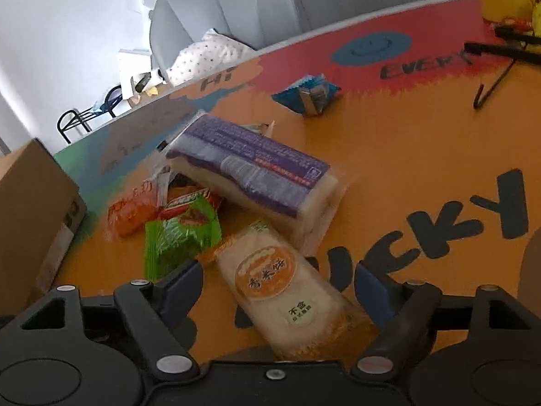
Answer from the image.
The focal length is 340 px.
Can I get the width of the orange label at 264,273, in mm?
Somewhere near 31 mm.

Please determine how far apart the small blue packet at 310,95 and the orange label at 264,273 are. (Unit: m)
Looks like 0.163 m.

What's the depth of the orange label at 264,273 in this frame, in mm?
Estimated at 158 mm.

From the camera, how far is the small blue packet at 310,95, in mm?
The camera is 270 mm from the small blue packet at 310,95.

